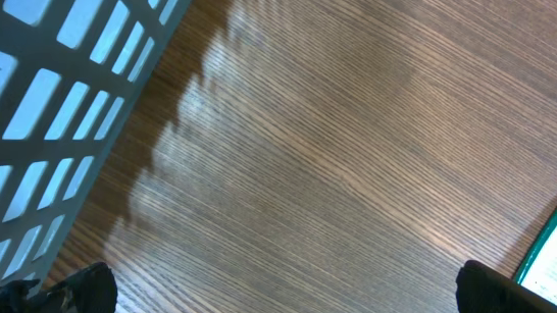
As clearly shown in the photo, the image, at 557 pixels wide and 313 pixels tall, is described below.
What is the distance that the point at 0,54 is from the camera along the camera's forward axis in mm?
117

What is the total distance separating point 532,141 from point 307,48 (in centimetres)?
17.9

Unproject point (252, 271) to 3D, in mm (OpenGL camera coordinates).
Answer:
(-19, -84, -239)

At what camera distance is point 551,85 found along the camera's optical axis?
0.238 m

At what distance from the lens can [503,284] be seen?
0.073 meters

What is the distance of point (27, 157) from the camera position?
156 mm

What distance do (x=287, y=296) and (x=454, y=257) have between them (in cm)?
12.6

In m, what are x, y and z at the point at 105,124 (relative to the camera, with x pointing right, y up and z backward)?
(-0.110, 0.020, -0.215)

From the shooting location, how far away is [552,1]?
23.9cm

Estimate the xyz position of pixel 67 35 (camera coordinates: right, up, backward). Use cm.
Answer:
(-8.9, 5.1, -14.2)

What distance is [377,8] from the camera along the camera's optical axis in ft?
0.791

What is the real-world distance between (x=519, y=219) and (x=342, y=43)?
185 millimetres

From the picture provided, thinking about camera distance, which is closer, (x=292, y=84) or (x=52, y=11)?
(x=52, y=11)

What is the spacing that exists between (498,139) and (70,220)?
1.029 feet

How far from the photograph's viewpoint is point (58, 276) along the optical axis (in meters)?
0.241

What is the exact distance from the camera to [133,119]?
243mm

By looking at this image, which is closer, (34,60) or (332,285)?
(34,60)

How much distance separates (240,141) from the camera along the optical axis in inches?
9.49

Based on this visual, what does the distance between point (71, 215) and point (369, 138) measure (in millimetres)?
218

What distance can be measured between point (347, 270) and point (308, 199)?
5.9 cm

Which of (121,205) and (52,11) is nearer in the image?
(52,11)
